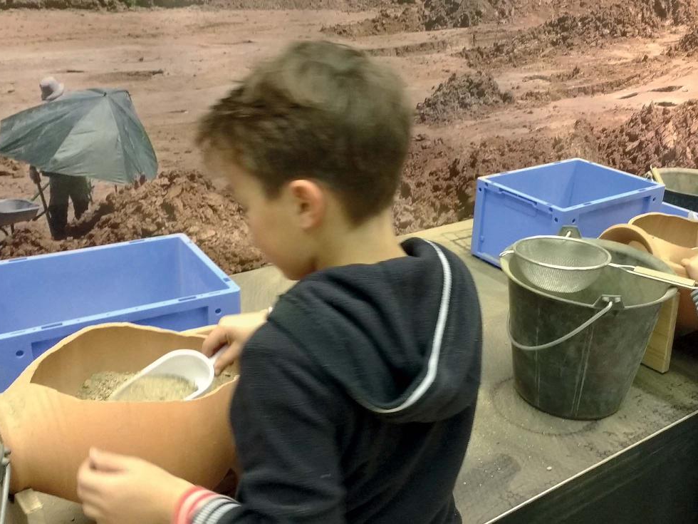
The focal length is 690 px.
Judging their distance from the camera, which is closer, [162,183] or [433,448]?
[433,448]

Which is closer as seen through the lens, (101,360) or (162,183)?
(101,360)

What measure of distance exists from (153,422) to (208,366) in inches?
5.5

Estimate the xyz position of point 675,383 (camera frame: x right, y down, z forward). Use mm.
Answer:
(697, 260, 1424)

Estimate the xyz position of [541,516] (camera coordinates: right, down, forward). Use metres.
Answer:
(0.32, 0.42, 1.13)

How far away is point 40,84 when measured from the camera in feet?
4.99

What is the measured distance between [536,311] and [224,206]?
36.7 inches

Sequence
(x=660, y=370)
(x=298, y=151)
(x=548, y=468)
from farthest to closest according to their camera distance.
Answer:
(x=660, y=370), (x=548, y=468), (x=298, y=151)

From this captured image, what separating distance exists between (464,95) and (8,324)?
4.65 ft

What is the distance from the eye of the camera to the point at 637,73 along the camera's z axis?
8.29ft

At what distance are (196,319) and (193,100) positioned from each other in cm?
65

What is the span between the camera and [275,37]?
176 centimetres

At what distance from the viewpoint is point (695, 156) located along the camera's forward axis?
2814 millimetres

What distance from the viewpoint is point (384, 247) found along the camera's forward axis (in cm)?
72

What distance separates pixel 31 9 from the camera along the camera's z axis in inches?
58.1

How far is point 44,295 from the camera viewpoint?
145 cm

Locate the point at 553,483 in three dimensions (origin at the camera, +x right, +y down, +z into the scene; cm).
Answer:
(34, 37, 113)

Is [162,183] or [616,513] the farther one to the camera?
[162,183]

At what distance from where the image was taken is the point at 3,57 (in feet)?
4.85

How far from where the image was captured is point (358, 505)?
72 cm

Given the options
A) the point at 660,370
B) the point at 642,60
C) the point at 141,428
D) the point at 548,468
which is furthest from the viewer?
the point at 642,60

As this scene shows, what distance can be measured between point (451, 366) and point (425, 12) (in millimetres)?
1574

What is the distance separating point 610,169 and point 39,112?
1.55 metres
